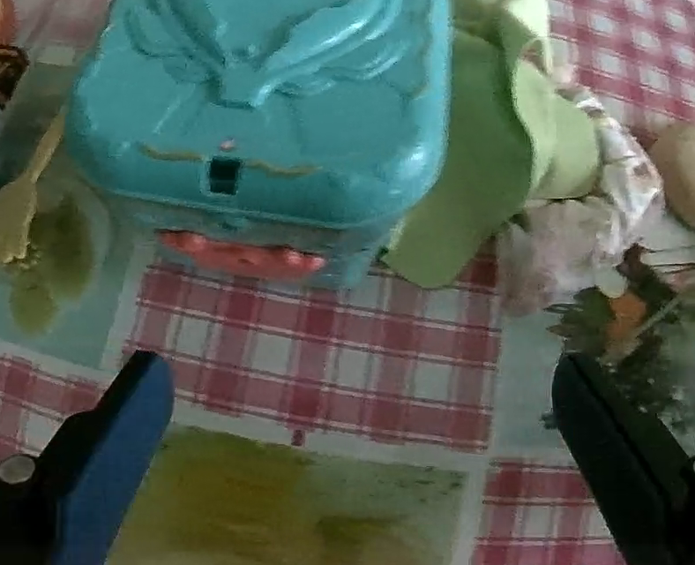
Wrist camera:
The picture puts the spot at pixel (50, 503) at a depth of 7.0 cm.
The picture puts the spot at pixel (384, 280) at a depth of 17.9 cm.
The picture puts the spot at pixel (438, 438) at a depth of 16.7 cm.
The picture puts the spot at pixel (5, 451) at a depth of 15.0 cm.
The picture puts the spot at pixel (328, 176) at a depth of 9.5 cm.
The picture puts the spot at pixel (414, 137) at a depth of 9.8 cm.
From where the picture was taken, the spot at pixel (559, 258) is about 15.1 cm away.
